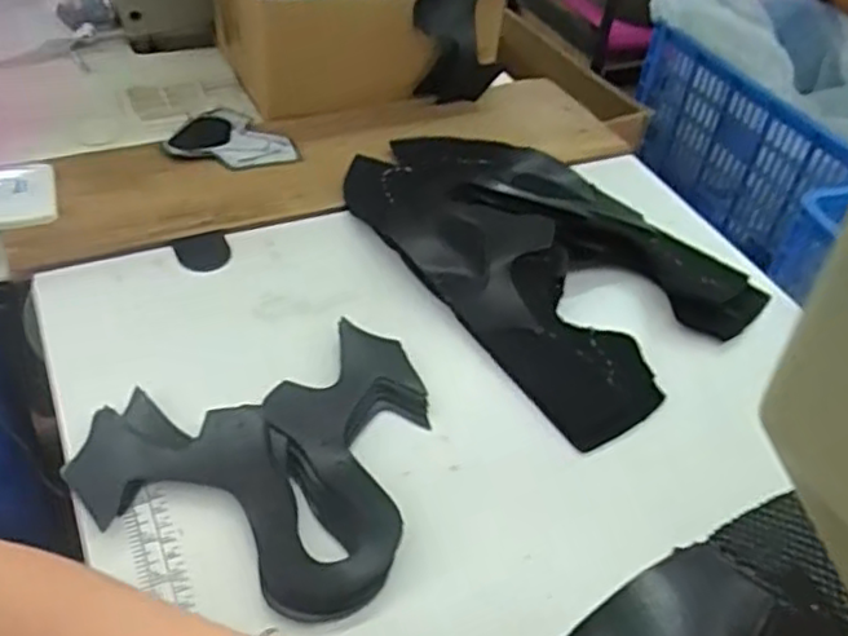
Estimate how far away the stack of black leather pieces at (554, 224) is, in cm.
64.0
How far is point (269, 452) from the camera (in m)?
0.488
